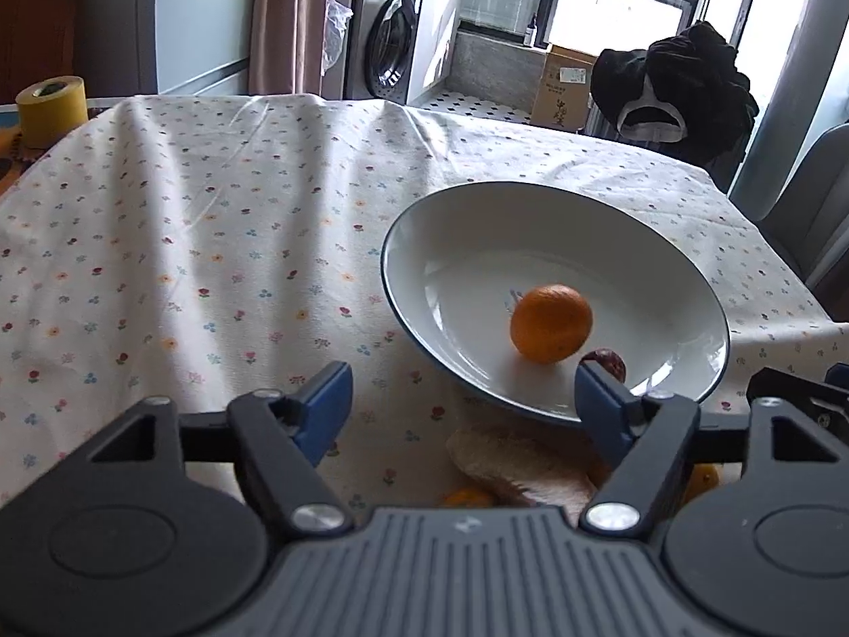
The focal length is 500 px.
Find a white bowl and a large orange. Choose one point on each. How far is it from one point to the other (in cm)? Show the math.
White bowl: at (465, 252), depth ≈ 32.1 cm
Large orange: at (552, 316), depth ≈ 25.5 cm
Gap in the image plane ≈ 5.5 cm
Depth gap = 32.1 − 25.5 = 6.6 cm
Total distance = √(gap in the image plane² + depth gap²) = √(5.5² + 6.6²) = 8.6 cm
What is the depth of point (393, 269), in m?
0.27
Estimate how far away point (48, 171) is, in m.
0.31
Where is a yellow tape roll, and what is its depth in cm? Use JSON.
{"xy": [51, 108], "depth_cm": 35.0}
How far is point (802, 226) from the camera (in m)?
1.08
